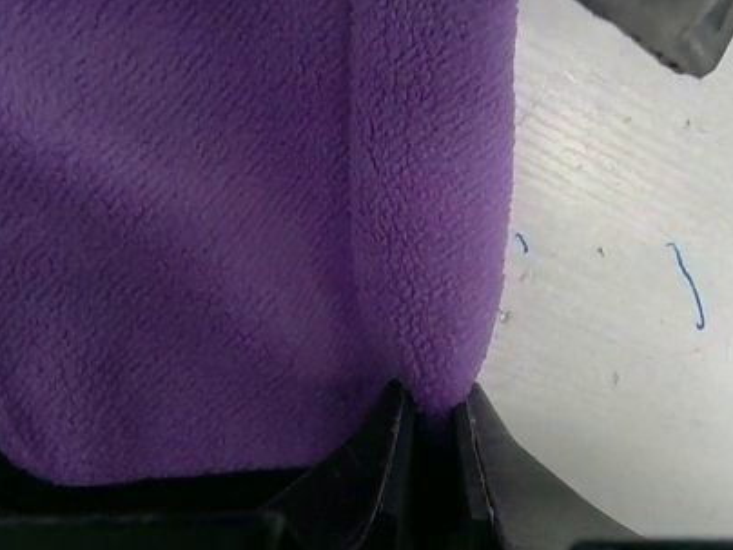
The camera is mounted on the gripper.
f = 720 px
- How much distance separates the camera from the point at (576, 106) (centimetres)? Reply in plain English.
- From the lens, the point at (576, 106) is about 16.1 centimeters away.
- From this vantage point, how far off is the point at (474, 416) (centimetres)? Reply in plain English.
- The point at (474, 416) appears at a camera distance of 11.9 centimeters.
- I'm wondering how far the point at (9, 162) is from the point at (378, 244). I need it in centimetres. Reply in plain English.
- The estimated distance from the point at (9, 162) to the point at (378, 244) is 7.1 centimeters.
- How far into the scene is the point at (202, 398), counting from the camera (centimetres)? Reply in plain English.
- The image puts the point at (202, 398) at a depth of 15.2 centimeters.
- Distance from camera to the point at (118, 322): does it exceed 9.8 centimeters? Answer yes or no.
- yes
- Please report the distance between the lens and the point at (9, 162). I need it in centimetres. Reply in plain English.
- In camera coordinates, the point at (9, 162) has a depth of 14.2 centimeters.
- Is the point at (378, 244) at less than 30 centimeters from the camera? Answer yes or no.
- yes
